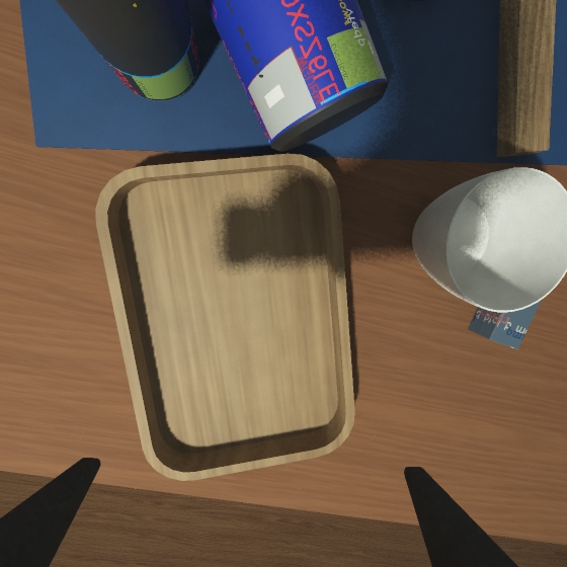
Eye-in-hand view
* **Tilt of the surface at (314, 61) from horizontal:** 12 deg
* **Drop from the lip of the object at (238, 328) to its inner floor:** 2 centimetres
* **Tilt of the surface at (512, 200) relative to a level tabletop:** 77 deg
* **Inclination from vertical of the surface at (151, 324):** 90 deg
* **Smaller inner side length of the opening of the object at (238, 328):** 14 centimetres
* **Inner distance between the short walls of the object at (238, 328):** 20 centimetres
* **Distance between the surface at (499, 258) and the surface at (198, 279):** 22 centimetres
